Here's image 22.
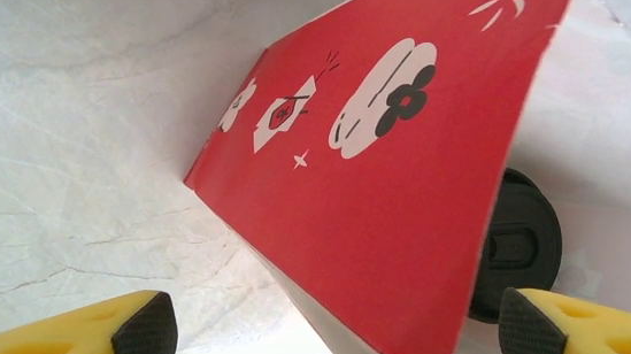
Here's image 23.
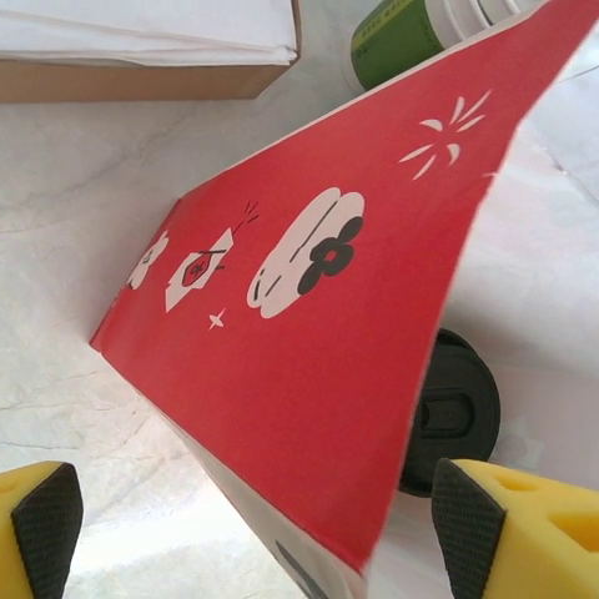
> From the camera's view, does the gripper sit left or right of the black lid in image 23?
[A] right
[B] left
[B] left
